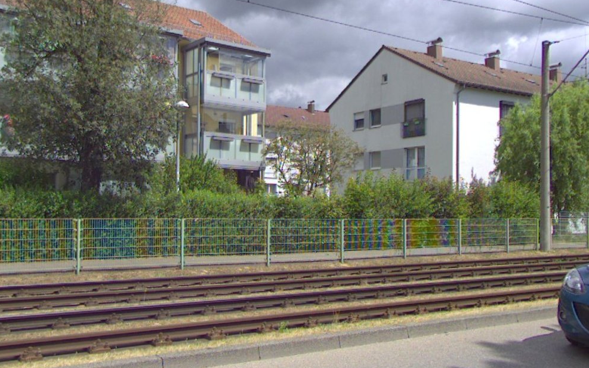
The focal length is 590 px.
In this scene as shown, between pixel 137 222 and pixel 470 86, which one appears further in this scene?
pixel 470 86

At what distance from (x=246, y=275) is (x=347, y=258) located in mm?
4518

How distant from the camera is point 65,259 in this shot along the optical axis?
42.6ft

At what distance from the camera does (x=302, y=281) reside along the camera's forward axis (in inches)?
466

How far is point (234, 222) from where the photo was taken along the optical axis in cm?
1704

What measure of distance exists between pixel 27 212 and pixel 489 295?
1017cm

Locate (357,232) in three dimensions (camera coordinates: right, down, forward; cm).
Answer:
(203, 158, 2016)

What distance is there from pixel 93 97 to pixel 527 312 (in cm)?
1012

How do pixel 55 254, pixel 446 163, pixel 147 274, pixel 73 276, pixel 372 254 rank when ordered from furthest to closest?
pixel 446 163, pixel 372 254, pixel 55 254, pixel 147 274, pixel 73 276

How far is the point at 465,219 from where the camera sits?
23.7 m

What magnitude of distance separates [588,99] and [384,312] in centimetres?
2826

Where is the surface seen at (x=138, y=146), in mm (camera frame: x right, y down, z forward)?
(-3899, -902, 14327)

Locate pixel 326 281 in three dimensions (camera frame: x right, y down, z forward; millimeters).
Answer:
(616, 1908, 12148)

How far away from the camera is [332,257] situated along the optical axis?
16522 mm

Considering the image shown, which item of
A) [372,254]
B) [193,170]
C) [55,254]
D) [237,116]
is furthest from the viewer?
[237,116]

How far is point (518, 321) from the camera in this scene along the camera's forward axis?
7654mm

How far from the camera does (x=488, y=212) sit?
24.5 metres

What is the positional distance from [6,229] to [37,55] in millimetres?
4424

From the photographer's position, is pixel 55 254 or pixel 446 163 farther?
pixel 446 163

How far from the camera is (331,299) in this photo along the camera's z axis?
987 cm

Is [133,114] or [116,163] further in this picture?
[133,114]

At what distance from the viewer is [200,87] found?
24514mm

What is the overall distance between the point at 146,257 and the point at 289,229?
3846 mm
